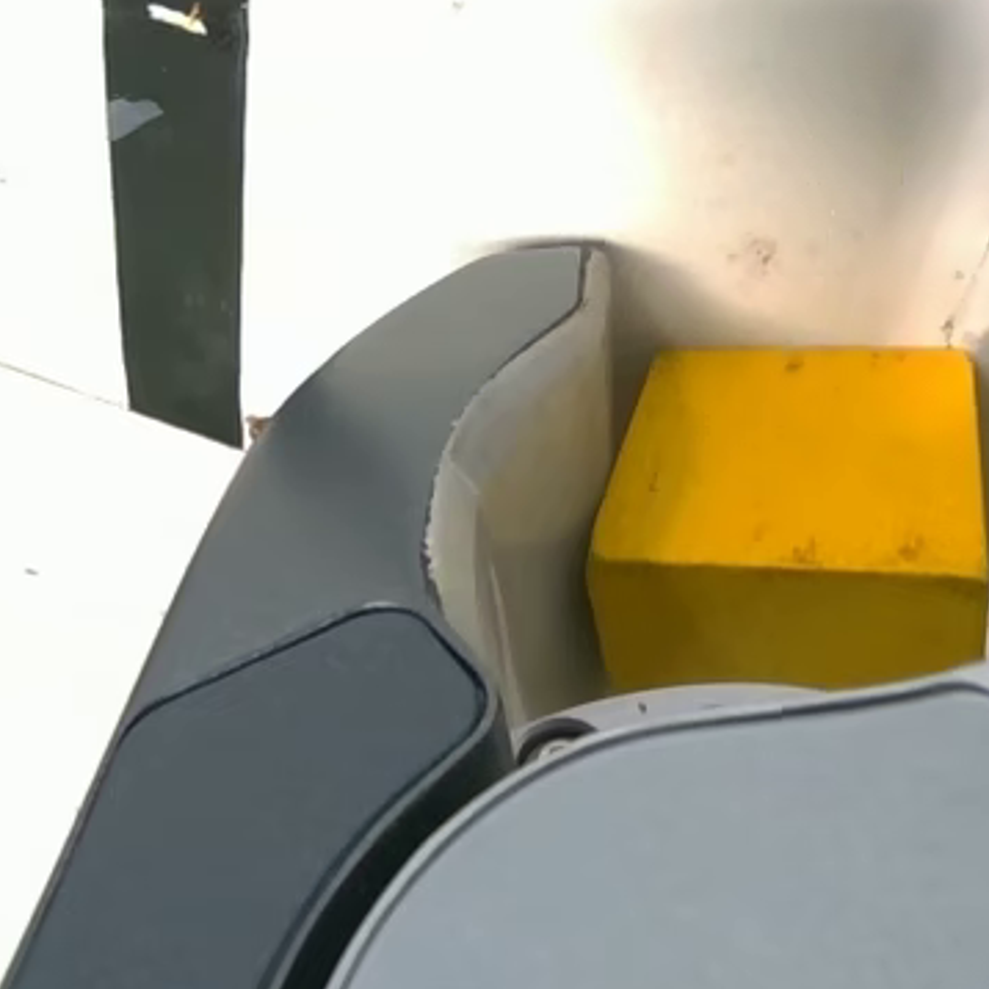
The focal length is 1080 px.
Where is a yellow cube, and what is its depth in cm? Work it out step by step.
Position in the image: (797, 517)
Edges: (596, 522), (985, 512)
Apparent size = sqrt((985 - 596)**2 + (522 - 512)**2) = 389 px
Physical size ~ 4.0 cm
Distance = focal length * physical size / apparent size = 1080 * 4.0 / 389 = 11.1 cm
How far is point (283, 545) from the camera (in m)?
0.081
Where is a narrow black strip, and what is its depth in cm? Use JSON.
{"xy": [172, 56], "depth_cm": 13.6}
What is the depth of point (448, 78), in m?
0.129
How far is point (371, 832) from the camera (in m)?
0.061
